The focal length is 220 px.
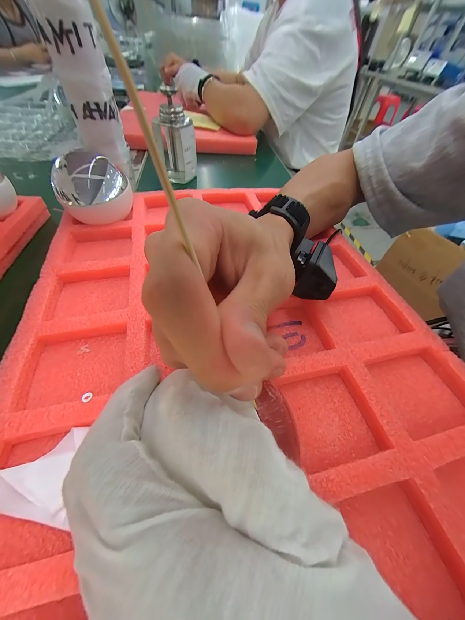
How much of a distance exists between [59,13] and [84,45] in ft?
0.078

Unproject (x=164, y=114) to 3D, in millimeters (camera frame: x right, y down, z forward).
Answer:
(-101, -293, 330)

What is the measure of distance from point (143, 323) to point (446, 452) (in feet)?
0.719

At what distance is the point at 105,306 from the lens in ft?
0.656

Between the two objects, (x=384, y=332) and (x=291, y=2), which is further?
(x=291, y=2)

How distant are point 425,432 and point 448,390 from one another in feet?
0.150

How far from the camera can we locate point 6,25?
105.6cm

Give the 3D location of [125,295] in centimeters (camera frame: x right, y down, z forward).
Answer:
(-10.1, -1.3, 20.9)

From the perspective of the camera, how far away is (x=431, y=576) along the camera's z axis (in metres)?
0.111

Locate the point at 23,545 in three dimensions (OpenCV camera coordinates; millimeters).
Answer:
(-103, 116, 108)

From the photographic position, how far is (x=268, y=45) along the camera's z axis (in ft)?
1.514

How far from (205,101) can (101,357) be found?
0.718 meters

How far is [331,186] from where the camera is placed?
9.43 inches

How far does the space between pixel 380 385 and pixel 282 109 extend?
23.95 inches

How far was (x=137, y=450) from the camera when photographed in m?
0.072

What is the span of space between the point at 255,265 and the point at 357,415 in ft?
0.446

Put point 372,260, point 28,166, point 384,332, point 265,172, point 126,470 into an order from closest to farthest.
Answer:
point 126,470 → point 384,332 → point 28,166 → point 265,172 → point 372,260

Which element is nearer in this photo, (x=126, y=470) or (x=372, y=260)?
(x=126, y=470)

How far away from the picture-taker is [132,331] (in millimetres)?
171

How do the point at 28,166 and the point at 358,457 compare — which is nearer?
the point at 358,457

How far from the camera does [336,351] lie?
6.76 inches

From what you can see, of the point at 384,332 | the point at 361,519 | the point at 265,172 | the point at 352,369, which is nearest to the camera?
the point at 361,519

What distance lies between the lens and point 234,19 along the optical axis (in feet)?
4.557
